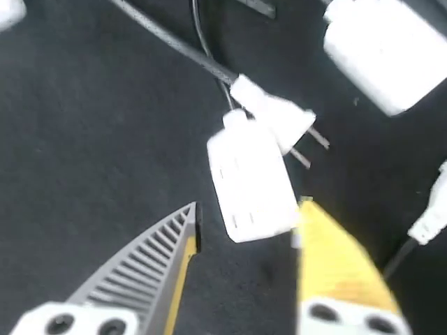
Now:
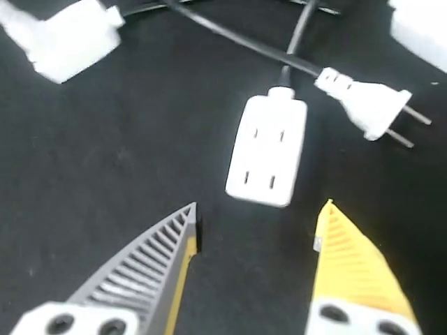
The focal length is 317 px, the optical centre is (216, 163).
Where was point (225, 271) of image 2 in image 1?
hidden
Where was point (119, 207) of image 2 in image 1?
[32, 197]
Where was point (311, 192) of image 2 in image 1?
hidden
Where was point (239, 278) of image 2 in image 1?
hidden
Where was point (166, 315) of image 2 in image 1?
on the gripper
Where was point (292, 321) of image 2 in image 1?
[209, 308]
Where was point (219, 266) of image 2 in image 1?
hidden
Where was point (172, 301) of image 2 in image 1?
on the gripper
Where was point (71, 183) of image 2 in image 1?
out of view
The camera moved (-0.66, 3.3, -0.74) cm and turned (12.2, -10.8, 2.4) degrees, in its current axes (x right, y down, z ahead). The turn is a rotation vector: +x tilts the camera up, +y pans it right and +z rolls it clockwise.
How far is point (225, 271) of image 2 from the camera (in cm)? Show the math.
Match in image 1: hidden, so can't triangulate
Depth: about 16.2 cm
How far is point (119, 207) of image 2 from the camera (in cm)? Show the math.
Match in image 1: (32, 197)
Lens distortion: small
Without the rotation = (32, 197) rotated by (-12.2, 10.8, -2.4) degrees = (101, 268)
Shift in y = 268 - 207 = 61 px
Pixels from centre = 268 - 163 = 105 px
Depth = (focal length * move down - pixels from centre * move ahead) / shift = (317 * 3.3 - 105 * (-0.74)) / 61 = (1046.1 - (-77.7)) / 61 = 1123.8 / 61 = 18.4 cm
